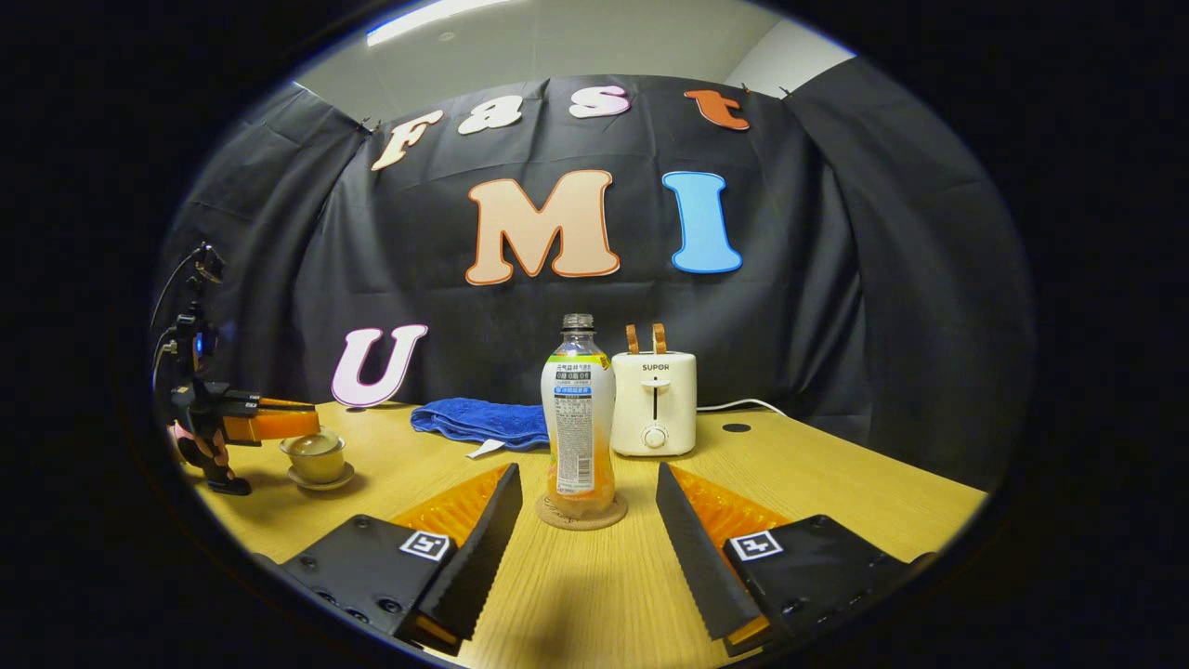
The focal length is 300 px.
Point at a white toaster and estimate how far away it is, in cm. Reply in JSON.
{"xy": [654, 426], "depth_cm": 39.3}
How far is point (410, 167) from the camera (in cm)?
73.1
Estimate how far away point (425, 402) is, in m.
0.766
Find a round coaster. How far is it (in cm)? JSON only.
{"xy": [546, 512], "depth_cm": 25.6}
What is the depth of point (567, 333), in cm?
25.0
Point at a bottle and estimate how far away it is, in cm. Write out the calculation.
Location: (576, 377)
Edges: (545, 416), (611, 416)
Size in the image = 611 - 545 = 66 px
Physical size ≈ 5.4 cm
Depth = focal length × physical size / size in the image = 300 × 5.4 / 66 = 24.5 cm
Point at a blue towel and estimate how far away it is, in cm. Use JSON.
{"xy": [468, 419], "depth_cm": 51.0}
